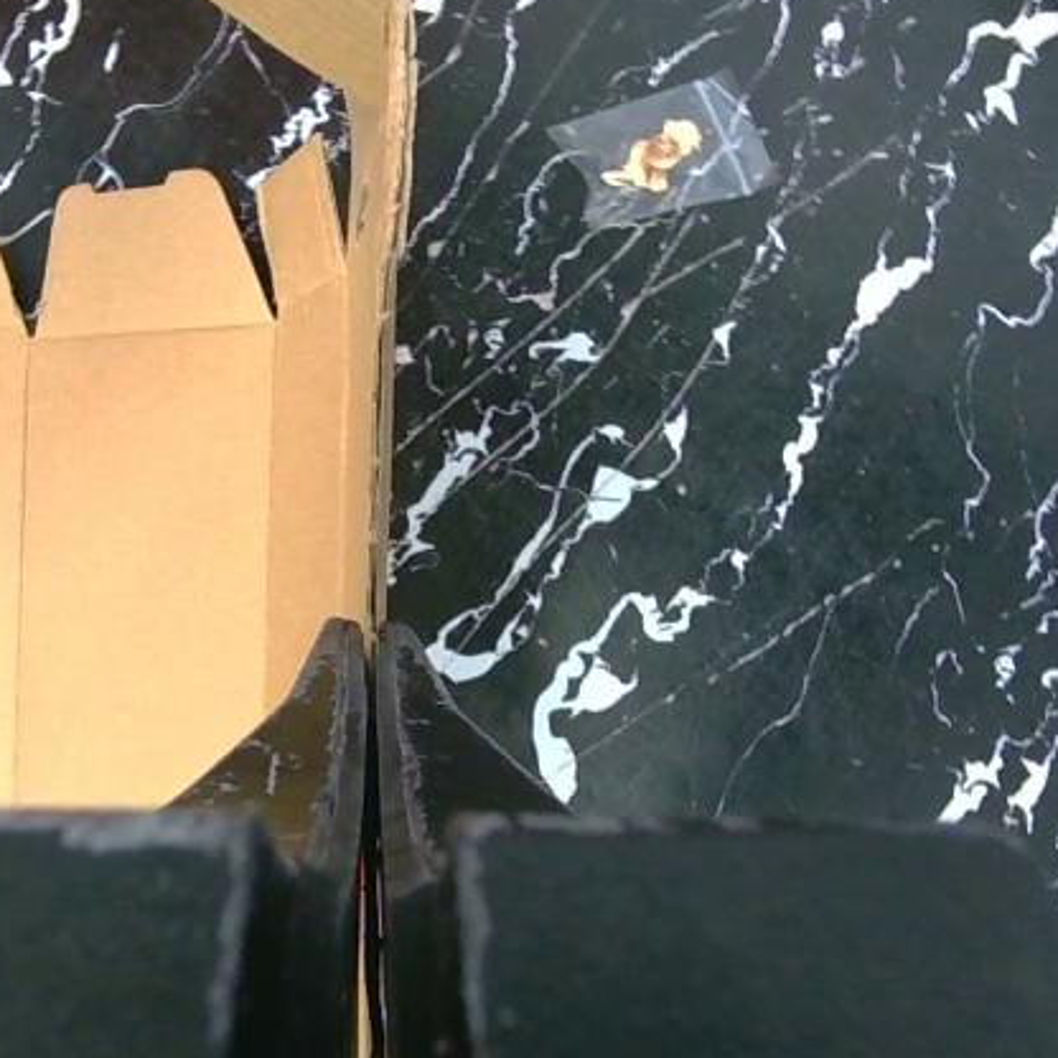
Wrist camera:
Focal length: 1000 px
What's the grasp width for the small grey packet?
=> 39 millimetres
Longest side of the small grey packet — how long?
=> 57 millimetres
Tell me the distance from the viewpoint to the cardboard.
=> 319 millimetres
